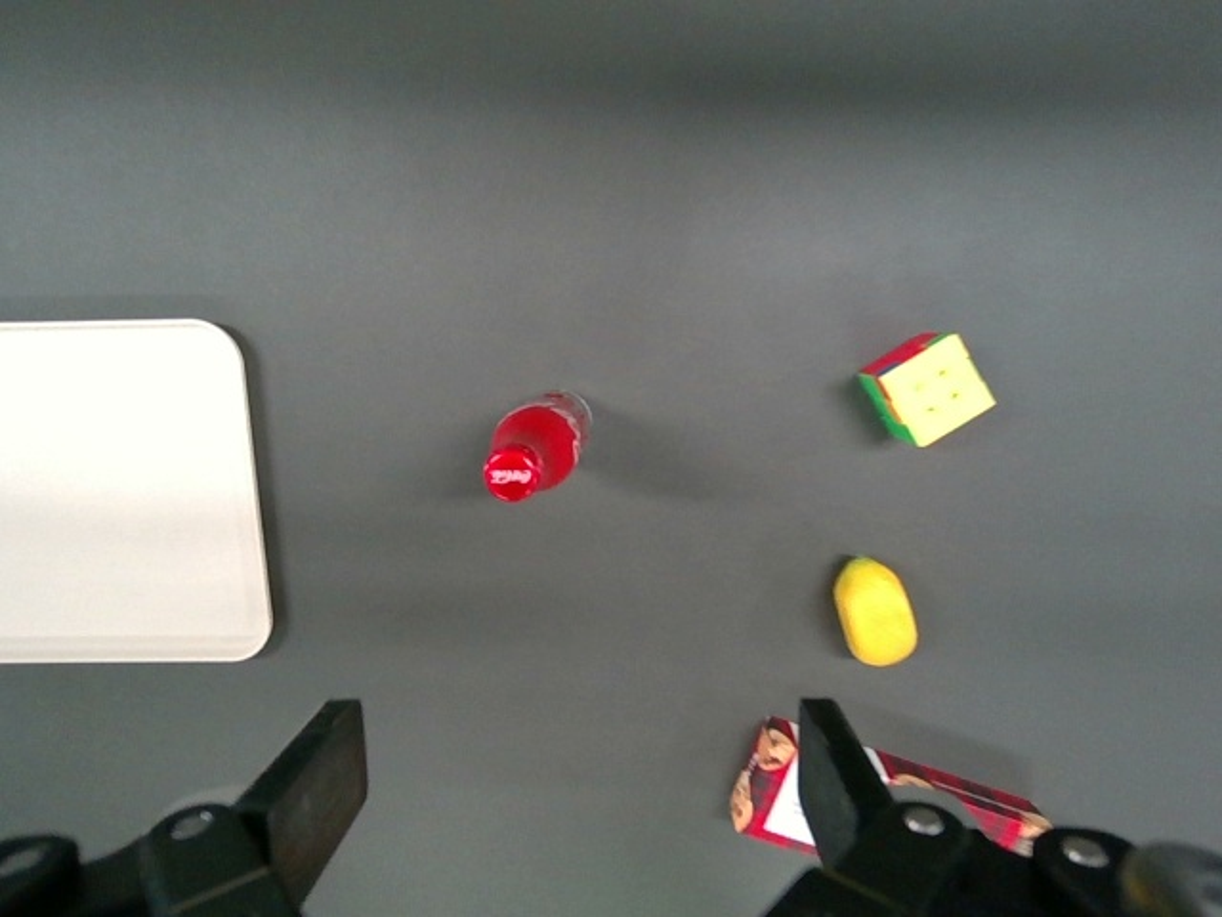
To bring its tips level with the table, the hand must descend 401 mm.
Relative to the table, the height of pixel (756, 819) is 40 mm.
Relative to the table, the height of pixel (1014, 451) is 0 mm.
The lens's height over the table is 543 mm.
